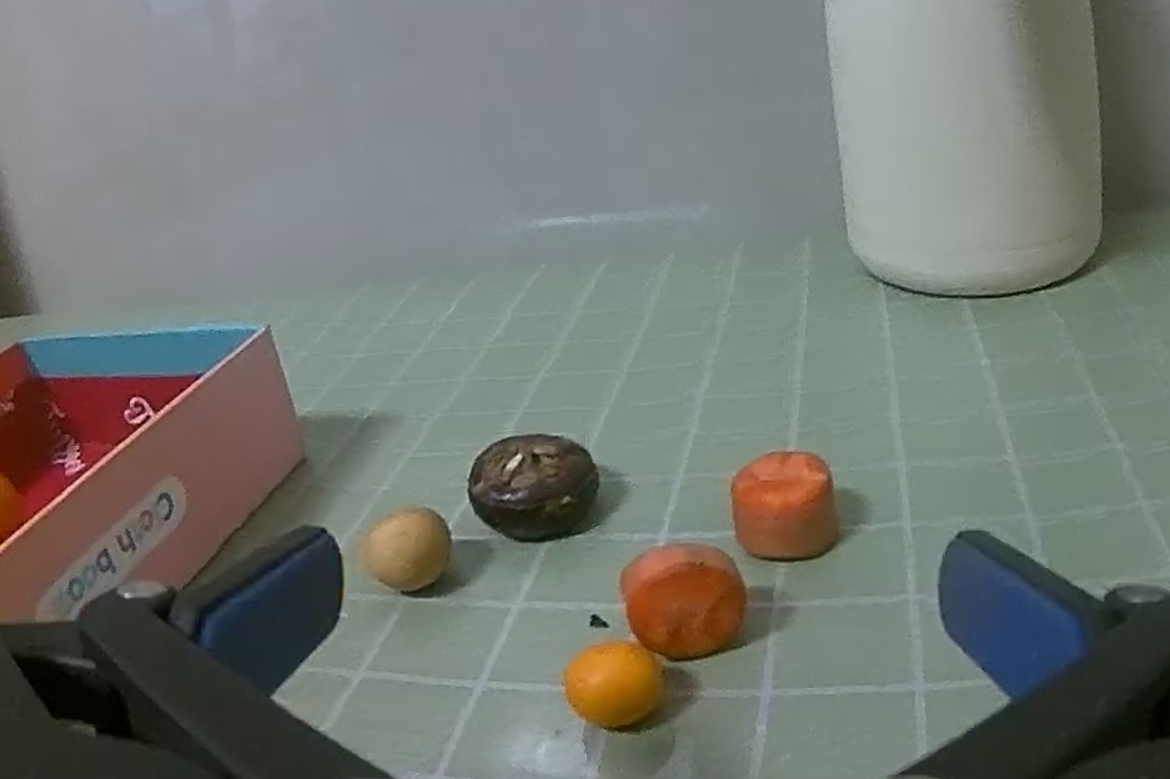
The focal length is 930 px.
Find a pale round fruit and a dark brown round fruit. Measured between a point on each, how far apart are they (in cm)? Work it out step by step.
Pale round fruit: at (406, 548), depth ≈ 26.2 cm
Dark brown round fruit: at (531, 486), depth ≈ 28.4 cm
Difference across the image ≈ 3.9 cm
Depth difference = 28.4 - 26.2 = 2.2 cm
Total distance = √(difference across the image² + depth difference²) = √(3.9² + 2.2²) = 4.5 cm
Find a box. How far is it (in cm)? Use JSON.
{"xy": [136, 447], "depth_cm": 26.6}
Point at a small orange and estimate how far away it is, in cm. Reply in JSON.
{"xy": [614, 683], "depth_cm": 20.2}
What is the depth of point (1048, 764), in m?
0.06
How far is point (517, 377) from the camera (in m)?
0.41
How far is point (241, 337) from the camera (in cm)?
34.8
